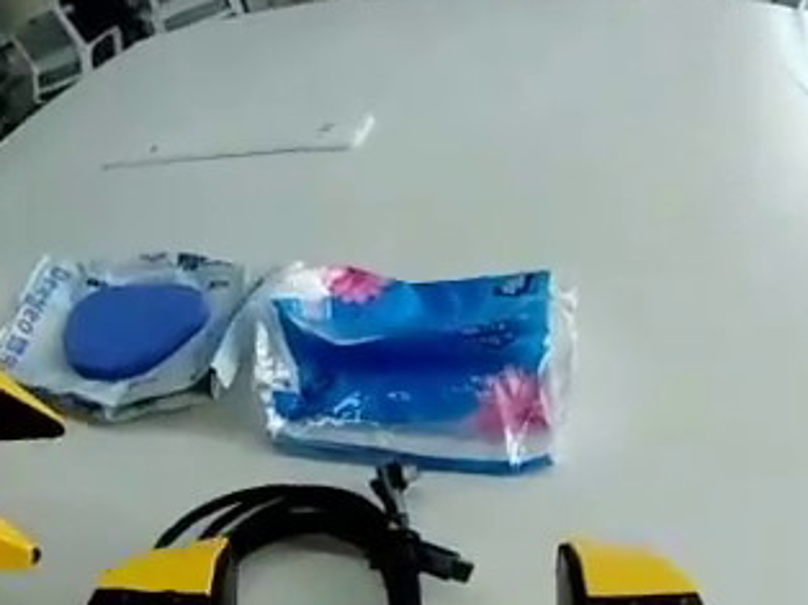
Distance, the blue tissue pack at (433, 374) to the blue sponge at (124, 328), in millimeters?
The distance from the blue tissue pack at (433, 374) to the blue sponge at (124, 328) is 198 mm.
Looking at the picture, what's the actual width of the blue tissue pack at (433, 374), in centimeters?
The width of the blue tissue pack at (433, 374) is 14.2 cm.
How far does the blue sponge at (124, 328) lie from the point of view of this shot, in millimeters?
From the lens, the blue sponge at (124, 328) is about 310 mm away.
